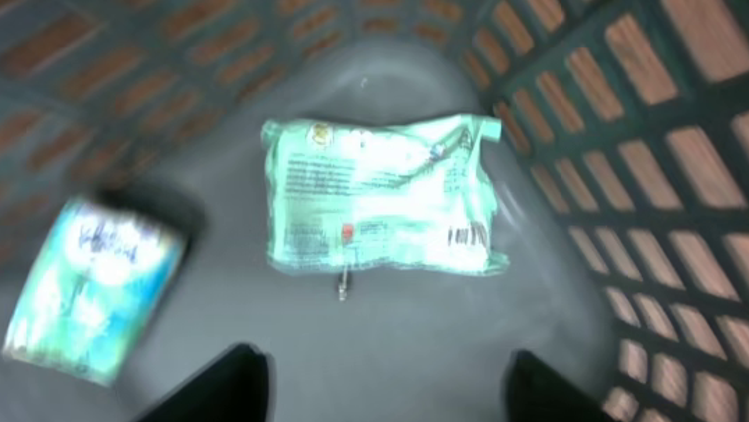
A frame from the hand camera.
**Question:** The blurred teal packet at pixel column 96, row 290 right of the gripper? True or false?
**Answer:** false

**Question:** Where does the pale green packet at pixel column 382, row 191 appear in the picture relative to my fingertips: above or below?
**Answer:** The pale green packet at pixel column 382, row 191 appears above the fingertips in the picture.

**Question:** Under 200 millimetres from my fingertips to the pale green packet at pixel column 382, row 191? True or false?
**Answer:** true

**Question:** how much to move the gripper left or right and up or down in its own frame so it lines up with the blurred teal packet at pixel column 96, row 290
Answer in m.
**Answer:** Shift 0.130 metres to the left and 0.050 metres down.

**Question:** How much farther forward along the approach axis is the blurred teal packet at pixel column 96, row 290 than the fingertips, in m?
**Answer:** I'd say 0.096 metres.

